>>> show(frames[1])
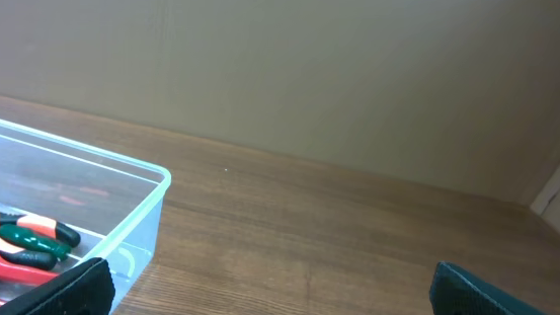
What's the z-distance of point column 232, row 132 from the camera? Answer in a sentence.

I'd say 633 mm.

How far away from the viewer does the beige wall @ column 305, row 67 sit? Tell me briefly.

Somewhere near 579 mm.

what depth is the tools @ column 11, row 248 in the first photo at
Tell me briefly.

About 281 mm from the camera.

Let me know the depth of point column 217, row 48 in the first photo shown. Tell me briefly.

566 mm, roughly.

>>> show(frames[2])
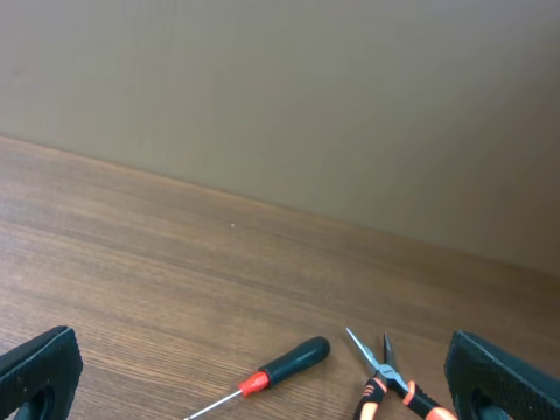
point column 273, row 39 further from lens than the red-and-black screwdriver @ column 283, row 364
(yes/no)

yes

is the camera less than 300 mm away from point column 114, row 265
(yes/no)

no

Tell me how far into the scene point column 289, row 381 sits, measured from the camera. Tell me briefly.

Estimated at 324 mm.

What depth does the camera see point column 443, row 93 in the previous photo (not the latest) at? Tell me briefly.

Roughly 597 mm from the viewpoint.

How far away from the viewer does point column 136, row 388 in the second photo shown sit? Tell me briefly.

About 278 mm from the camera.

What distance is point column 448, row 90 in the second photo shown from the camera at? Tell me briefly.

About 559 mm from the camera.

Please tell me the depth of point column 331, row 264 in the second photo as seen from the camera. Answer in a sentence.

It's about 518 mm away.

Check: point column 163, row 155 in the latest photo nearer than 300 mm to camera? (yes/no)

no

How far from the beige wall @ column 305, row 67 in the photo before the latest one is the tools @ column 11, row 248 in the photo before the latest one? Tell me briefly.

Looks like 474 mm.

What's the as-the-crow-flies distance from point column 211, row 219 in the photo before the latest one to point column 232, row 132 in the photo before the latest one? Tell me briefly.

Looks like 252 mm.

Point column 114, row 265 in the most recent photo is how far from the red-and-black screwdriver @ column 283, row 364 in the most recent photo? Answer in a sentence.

That's roughly 209 mm.

